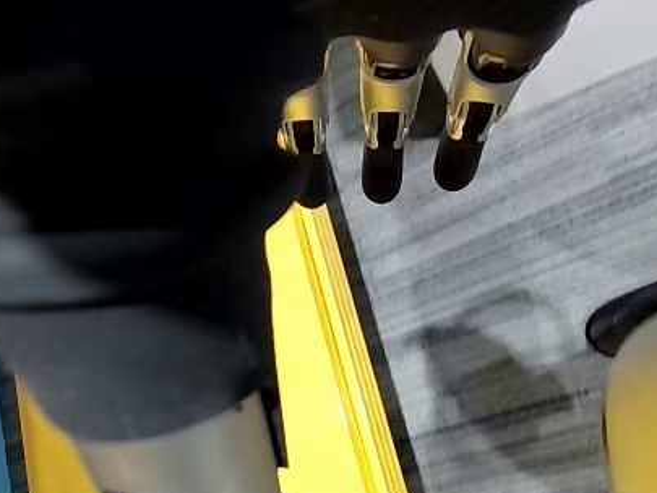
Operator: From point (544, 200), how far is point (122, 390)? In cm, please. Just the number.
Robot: 55.8
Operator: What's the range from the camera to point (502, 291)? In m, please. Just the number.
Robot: 0.556
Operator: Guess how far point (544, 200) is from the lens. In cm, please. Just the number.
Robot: 54.6
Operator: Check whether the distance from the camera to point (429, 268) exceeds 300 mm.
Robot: yes
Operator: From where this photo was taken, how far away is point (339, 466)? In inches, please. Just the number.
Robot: 15.8
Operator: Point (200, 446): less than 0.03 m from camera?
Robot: no
